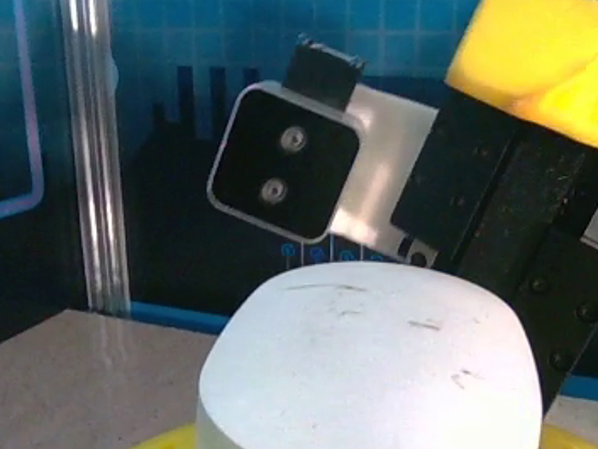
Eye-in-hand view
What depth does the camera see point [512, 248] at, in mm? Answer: The camera is 184 millimeters from point [512, 248].
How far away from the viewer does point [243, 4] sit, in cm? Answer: Approximately 73.4 centimeters.
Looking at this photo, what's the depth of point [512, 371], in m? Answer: Depth: 0.078 meters.
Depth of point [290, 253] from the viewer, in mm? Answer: Its depth is about 783 millimeters.
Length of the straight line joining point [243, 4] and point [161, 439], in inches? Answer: Best guess: 27.7 inches.
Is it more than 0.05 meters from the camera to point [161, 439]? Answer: Yep
